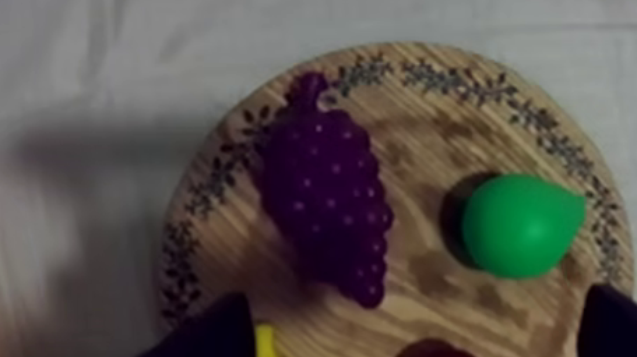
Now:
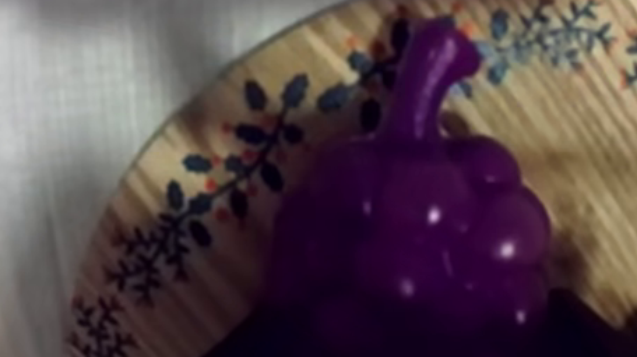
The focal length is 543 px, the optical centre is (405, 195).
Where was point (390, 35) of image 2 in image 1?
[299, 84]
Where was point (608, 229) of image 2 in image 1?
[416, 154]
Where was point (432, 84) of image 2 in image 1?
[316, 90]
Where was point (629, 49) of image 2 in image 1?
[402, 70]
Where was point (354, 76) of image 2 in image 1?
[286, 102]
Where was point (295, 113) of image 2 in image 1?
[266, 121]
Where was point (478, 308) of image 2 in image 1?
[345, 156]
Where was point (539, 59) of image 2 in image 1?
[362, 82]
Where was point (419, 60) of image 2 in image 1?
[310, 83]
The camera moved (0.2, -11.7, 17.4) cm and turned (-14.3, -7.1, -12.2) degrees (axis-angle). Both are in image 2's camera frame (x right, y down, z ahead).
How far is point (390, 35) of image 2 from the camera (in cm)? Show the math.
Match in image 1: (299, 84)
Lens distortion: small
Without the rotation = (299, 84) rotated by (14.3, 7.1, 12.2) degrees = (404, -79)
Parallax in y = -79 - 35 = -114 px
Pixels from centre = -79 - 195 = -274 px
Depth = (focal length * move down - pixels from centre * move ahead) / parallax = (543 * (-11.7) - (-274) * 17.4) / (-114) = (-6353.1 - (-4767.6)) / (-114) = -1585.5 / (-114) = 13.9 cm
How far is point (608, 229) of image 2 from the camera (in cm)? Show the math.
Match in image 1: (416, 154)
Lens distortion: too large to triangulate
Estimated depth: about 16.1 cm
